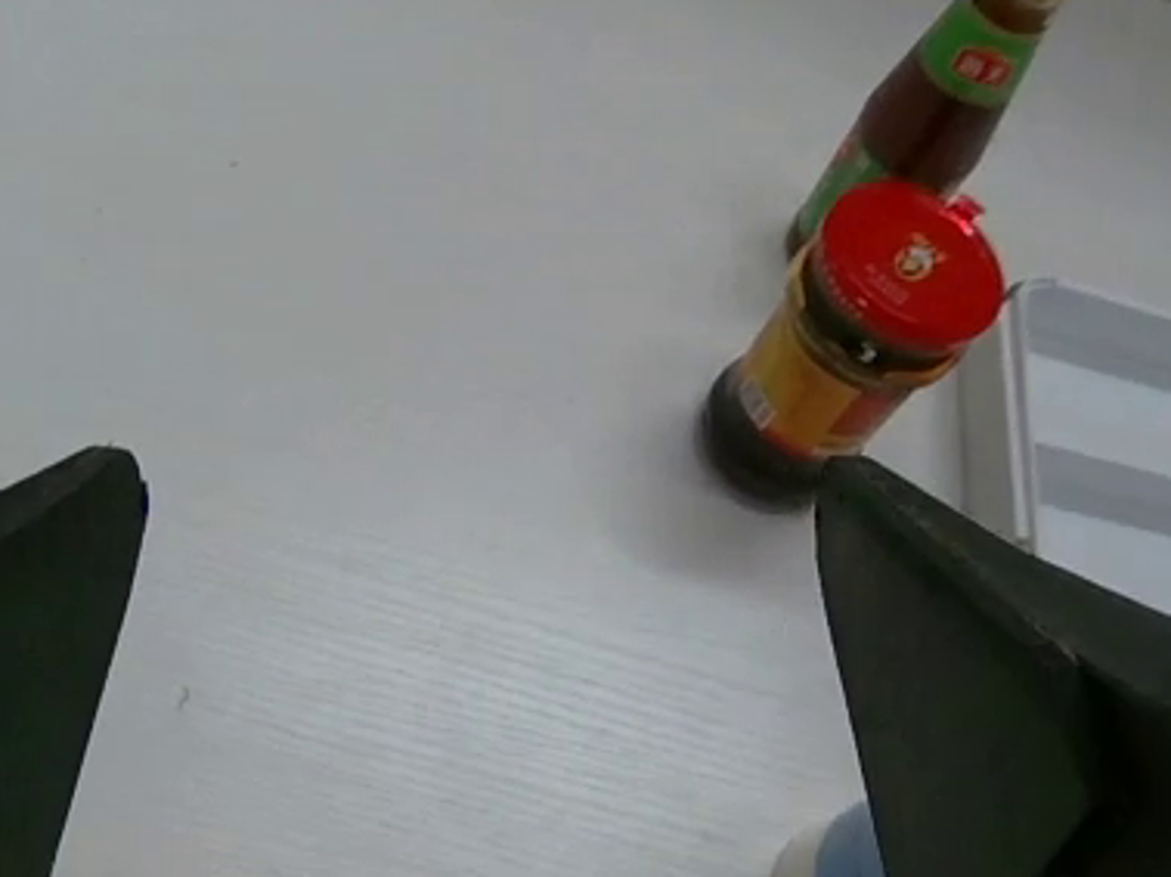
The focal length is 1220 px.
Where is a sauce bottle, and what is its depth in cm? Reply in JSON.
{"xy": [927, 122], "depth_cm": 47.8}
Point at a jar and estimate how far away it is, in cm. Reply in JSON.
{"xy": [899, 283], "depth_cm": 39.6}
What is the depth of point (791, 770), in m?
0.44
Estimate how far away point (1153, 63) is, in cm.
71.2
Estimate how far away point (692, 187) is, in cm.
58.5
